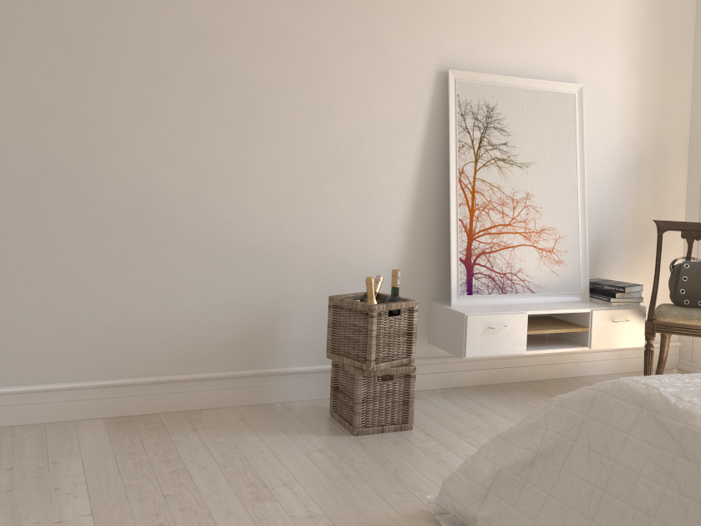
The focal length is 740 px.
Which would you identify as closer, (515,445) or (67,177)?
(515,445)

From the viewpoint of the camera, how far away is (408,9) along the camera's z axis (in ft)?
11.5

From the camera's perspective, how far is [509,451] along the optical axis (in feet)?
7.57

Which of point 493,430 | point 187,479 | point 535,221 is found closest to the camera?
point 187,479

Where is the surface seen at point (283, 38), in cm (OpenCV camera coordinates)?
(-30, -101, 326)

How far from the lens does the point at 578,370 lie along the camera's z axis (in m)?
4.17

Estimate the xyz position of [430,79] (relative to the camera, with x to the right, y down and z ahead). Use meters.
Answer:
(0.40, -0.91, 3.59)

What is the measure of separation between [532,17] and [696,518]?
9.06ft

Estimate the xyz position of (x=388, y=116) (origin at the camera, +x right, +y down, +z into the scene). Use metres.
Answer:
(0.19, -0.71, 3.52)

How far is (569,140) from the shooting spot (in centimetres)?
390

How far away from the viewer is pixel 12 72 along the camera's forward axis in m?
2.84

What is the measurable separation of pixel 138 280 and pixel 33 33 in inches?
42.9

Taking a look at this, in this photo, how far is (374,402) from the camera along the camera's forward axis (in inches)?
123

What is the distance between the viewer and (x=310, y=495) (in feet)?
8.27

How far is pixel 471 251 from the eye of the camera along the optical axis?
3.66m

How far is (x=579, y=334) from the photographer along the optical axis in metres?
3.83

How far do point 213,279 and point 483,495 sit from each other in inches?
61.3

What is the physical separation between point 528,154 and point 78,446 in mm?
2495

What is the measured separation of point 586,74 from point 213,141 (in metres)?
2.11

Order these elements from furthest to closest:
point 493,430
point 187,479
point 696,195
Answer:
point 696,195
point 493,430
point 187,479

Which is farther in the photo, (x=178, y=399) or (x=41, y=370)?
(x=178, y=399)

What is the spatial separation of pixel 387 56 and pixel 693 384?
2.04 m

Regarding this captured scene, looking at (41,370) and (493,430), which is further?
(493,430)
